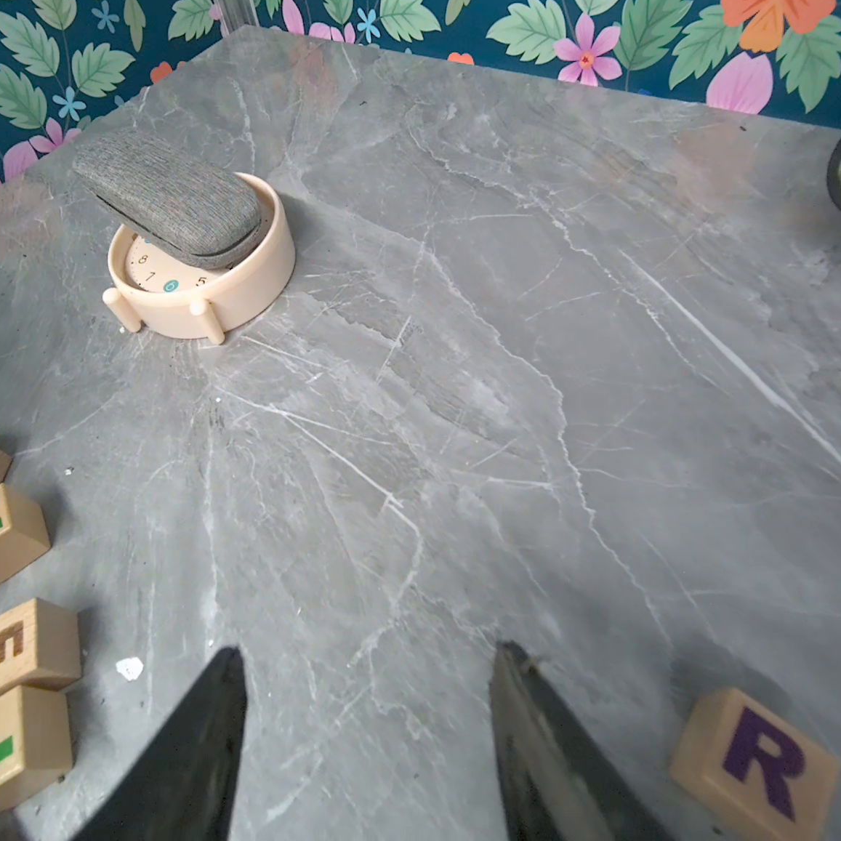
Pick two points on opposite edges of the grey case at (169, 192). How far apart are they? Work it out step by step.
Real size ~ 6.1 cm
Opposite edges: (147, 238), (189, 154)
Size in pixels = sqrt((189 - 147)**2 + (238 - 154)**2) = 94 px
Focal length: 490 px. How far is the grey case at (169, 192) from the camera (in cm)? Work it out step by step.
Depth = focal length * real size / size in pixels = 490 * 6.1 / 94 = 31.8 cm
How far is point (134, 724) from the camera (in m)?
0.210
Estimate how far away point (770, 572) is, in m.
0.199
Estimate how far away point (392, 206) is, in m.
0.374
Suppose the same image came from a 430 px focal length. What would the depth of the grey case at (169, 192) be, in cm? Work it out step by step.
Depth = focal length * real size / size in pixels = 430 * 6.1 / 94 = 27.9 cm
